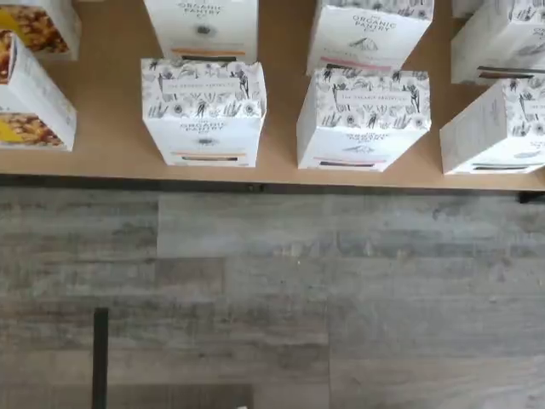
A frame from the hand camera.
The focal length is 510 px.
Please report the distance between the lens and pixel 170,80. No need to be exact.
It's roughly 52 centimeters from the lens.
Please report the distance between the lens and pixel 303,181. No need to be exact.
It's roughly 70 centimeters from the lens.
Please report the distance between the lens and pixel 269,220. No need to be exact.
It's roughly 76 centimeters from the lens.
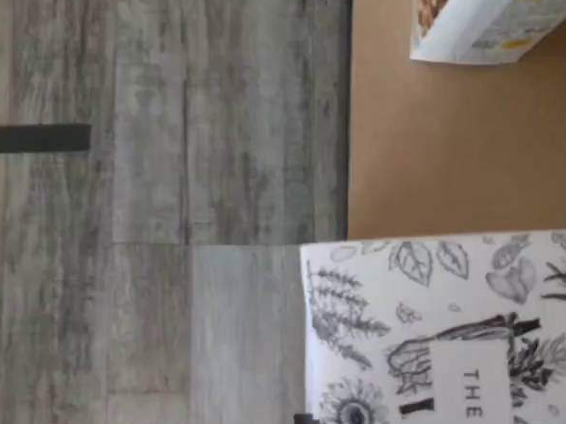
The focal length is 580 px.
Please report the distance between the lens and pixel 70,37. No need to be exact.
It's roughly 40 centimeters from the lens.
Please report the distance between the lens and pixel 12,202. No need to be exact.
It's roughly 39 centimeters from the lens.
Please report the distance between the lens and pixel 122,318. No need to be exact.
It's roughly 39 centimeters from the lens.
